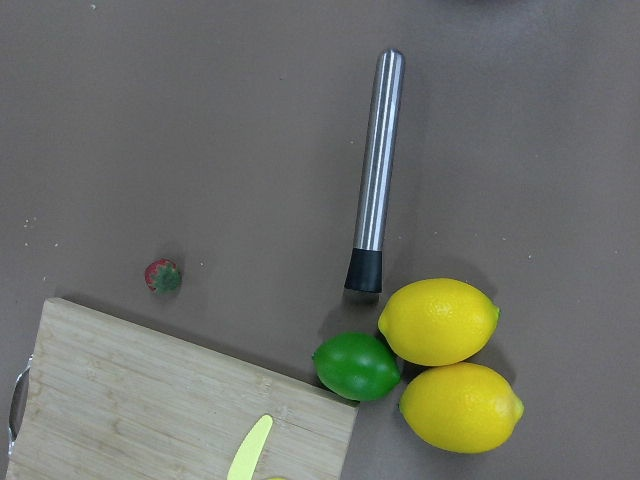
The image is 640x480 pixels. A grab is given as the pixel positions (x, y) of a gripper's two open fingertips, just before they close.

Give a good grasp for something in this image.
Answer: [[166, 248], [172, 301]]

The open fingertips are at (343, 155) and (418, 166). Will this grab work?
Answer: Yes

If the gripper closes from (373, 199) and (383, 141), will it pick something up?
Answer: No

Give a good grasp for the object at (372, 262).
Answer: [[352, 170], [405, 174]]

